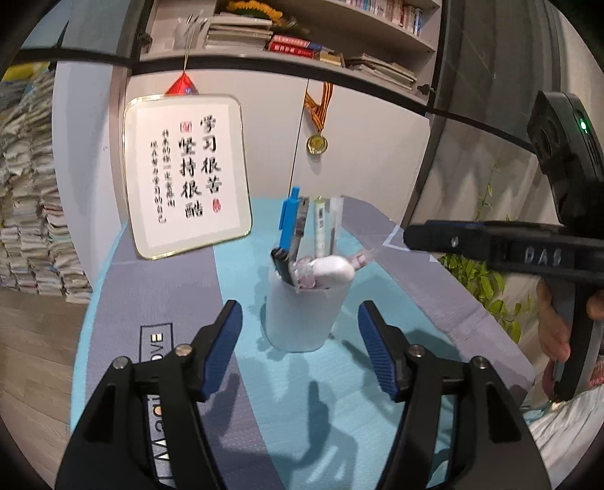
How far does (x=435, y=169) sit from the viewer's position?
841mm

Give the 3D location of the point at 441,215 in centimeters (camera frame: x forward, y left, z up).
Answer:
(85.8, -58.8, 13.0)

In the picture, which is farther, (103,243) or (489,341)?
(103,243)

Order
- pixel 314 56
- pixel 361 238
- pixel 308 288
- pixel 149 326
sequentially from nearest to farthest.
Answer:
pixel 308 288
pixel 149 326
pixel 361 238
pixel 314 56

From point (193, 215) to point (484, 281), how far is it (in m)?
0.77

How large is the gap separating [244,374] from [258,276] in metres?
0.14

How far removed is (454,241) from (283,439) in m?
0.19

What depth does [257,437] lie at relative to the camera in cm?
13.4

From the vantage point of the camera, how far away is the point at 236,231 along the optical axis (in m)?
0.35

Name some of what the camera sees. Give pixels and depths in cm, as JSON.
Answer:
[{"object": "blue pen", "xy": [289, 222], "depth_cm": 19.8}, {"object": "teal-and-grey table mat", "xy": [181, 294], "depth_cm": 24.6}, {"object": "white cup", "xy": [304, 317], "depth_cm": 18.2}]

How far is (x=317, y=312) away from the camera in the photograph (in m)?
0.18

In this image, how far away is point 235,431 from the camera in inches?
5.31

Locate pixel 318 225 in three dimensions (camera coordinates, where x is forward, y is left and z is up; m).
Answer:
(0.206, -0.014, 0.018)

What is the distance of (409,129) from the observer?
2.356 feet

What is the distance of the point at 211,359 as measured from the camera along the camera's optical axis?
73 millimetres

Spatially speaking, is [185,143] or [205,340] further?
[185,143]

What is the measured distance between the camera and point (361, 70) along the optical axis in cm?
66.0

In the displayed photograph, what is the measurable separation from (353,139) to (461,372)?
74.7cm
